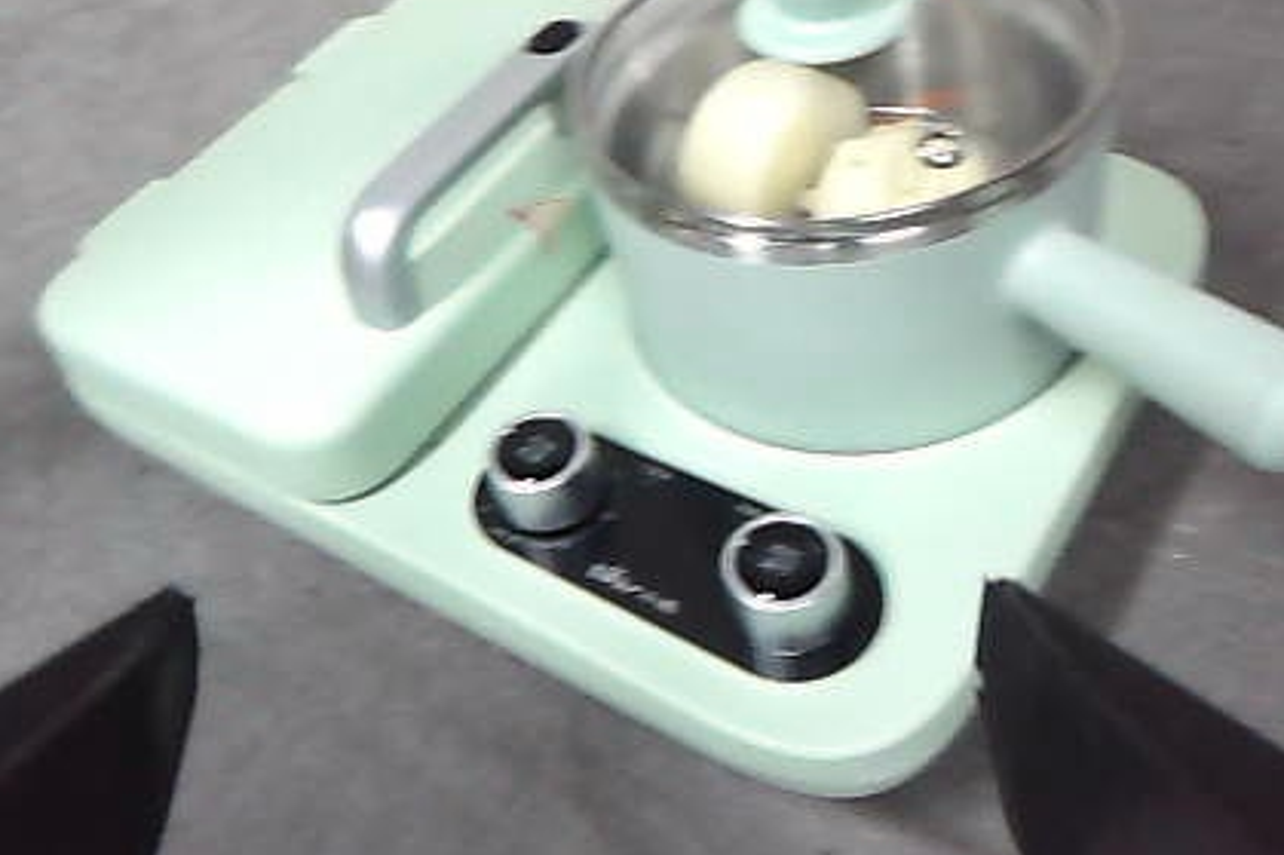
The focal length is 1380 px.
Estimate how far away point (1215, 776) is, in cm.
8.7
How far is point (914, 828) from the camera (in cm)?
38.6
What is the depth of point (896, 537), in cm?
39.1
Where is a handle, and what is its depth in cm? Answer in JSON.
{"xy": [1175, 341], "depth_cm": 34.2}
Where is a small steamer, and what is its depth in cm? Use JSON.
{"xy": [850, 304], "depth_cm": 37.0}
